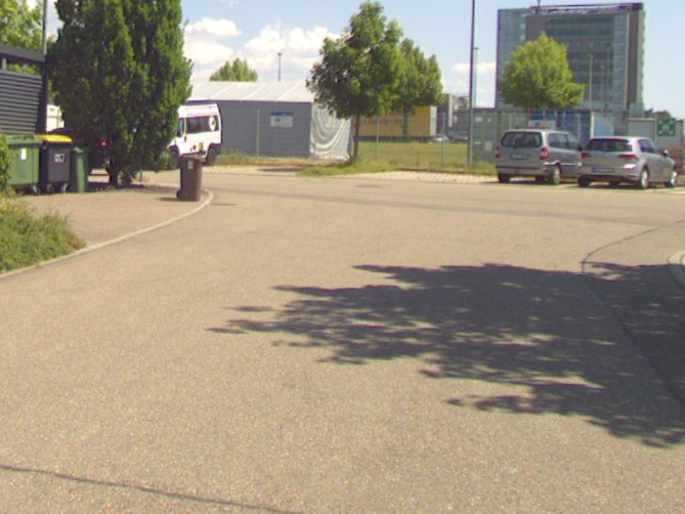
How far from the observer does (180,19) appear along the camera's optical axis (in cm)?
2465

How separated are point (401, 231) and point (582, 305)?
674 cm

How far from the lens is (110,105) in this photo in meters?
23.3

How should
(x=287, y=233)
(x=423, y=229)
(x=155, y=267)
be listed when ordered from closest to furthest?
1. (x=155, y=267)
2. (x=287, y=233)
3. (x=423, y=229)

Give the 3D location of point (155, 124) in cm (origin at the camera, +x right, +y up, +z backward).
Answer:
(-441, 301, -2411)

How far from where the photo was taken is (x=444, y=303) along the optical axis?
9578 mm

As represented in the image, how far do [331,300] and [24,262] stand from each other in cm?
340

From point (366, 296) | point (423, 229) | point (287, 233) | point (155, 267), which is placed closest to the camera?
point (366, 296)

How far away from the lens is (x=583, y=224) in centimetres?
1885

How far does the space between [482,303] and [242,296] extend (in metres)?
2.12

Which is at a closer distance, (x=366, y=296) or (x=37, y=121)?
(x=366, y=296)

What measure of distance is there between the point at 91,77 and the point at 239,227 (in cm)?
866

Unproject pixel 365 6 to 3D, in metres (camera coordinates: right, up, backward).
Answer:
(0.81, 8.77, -37.54)

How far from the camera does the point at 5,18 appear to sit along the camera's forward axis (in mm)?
28963

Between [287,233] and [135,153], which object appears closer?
[287,233]

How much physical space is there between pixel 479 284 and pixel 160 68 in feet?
48.0

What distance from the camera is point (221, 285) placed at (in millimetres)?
10205

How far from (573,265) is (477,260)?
1027 mm

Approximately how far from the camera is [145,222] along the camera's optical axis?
53.9ft

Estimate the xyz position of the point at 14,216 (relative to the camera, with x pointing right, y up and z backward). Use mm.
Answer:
(-3945, 425, -12015)

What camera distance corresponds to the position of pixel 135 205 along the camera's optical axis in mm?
20466

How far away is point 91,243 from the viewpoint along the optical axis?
1324 cm

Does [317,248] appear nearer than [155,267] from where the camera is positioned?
No
